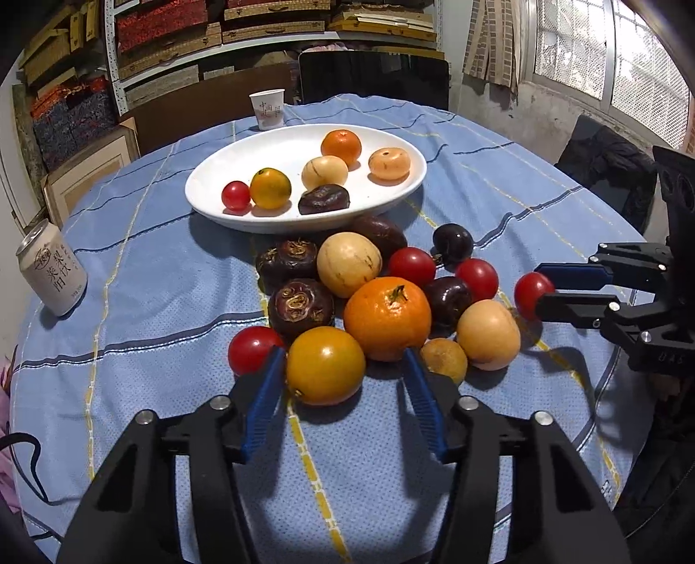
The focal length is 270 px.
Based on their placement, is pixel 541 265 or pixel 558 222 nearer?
pixel 541 265

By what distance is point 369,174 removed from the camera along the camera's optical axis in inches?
11.03

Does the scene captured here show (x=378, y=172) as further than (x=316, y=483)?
Yes

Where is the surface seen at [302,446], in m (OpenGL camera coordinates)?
(-0.020, -0.079, -0.113)

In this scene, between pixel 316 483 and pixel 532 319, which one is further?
pixel 532 319

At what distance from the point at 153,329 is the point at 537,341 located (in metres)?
0.266

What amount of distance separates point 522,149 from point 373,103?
1.368 feet

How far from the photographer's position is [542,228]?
22.7 centimetres

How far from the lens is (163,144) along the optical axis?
94.3 cm

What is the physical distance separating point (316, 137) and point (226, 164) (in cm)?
13.3

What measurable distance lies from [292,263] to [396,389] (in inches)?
3.86

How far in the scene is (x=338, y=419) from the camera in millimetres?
122

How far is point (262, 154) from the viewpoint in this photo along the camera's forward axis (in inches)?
12.41

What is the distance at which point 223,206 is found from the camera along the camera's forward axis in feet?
0.775

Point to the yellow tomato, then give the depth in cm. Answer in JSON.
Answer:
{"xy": [325, 365], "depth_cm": 10.8}

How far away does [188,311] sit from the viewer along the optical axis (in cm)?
16.7

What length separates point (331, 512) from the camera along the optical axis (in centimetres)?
8.9

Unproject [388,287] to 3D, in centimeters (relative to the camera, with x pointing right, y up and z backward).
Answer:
(2.2, -0.1, -12.9)
